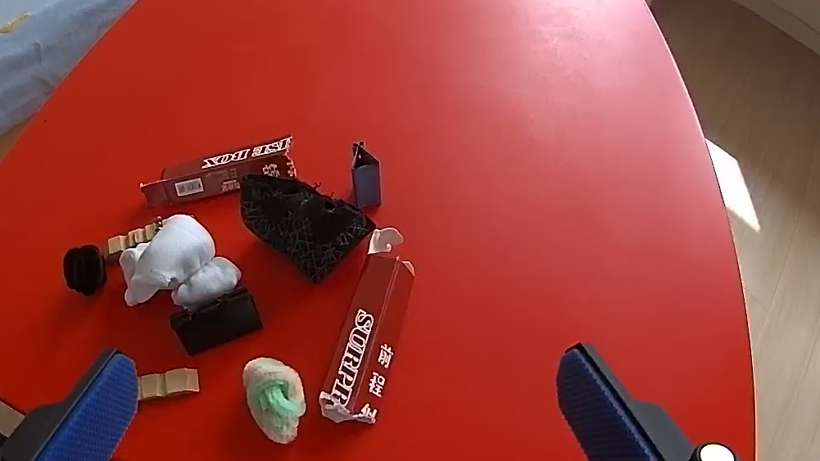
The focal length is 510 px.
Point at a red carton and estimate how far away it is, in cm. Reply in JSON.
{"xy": [364, 354], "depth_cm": 20.9}
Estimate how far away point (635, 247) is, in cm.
24.3
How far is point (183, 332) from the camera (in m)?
0.222
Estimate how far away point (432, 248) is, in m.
0.258
